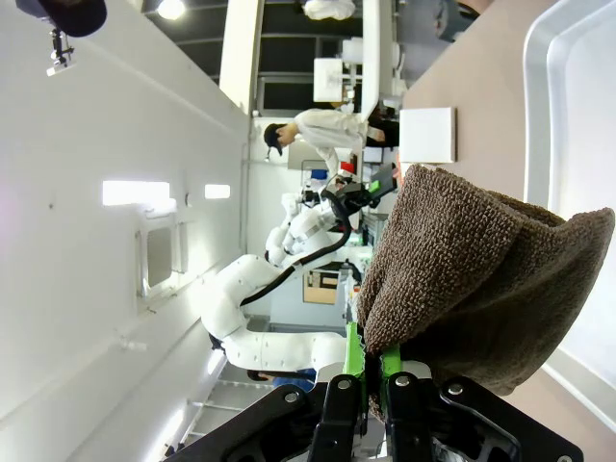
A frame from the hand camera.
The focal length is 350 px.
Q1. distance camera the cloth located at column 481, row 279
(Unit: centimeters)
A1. 10

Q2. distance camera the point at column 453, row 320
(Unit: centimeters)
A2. 12

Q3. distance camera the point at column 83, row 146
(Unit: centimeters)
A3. 183

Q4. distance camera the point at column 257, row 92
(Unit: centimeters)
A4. 504

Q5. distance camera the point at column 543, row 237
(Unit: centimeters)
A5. 9

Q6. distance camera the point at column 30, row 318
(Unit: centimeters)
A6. 141

